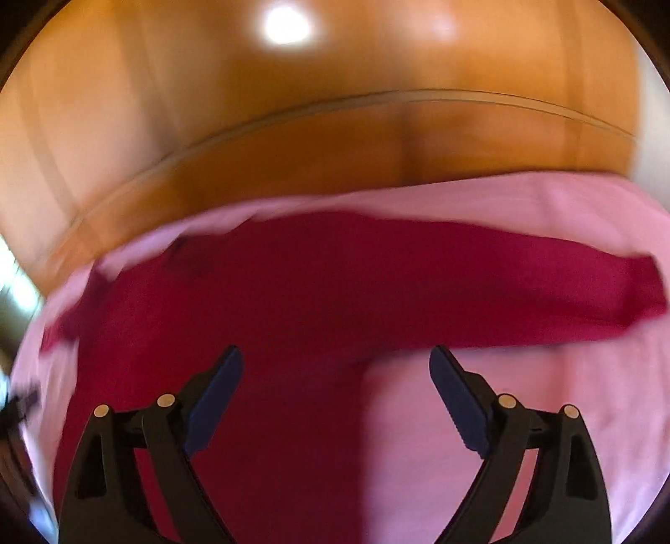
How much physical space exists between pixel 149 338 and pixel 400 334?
283 mm

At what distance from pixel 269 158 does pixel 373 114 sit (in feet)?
0.701

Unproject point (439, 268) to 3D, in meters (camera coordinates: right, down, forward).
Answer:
(0.103, -0.013, 0.241)

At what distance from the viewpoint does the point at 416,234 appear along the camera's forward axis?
0.269 meters

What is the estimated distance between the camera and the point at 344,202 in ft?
1.246

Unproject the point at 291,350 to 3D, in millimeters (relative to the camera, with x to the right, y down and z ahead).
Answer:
(-37, 59, 212)

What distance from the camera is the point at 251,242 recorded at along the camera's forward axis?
0.984 feet

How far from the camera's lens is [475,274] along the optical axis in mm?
230

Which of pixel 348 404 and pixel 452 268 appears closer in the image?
pixel 348 404

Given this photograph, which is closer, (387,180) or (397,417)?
(397,417)

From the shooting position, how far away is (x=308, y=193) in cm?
50.3

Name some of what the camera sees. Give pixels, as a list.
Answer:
- pink sheet (551, 380)

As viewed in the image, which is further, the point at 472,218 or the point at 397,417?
the point at 472,218

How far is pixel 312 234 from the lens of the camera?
0.948ft

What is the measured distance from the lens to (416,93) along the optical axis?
36.3cm

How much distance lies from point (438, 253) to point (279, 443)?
229mm

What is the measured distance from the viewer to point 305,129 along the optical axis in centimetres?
41.4
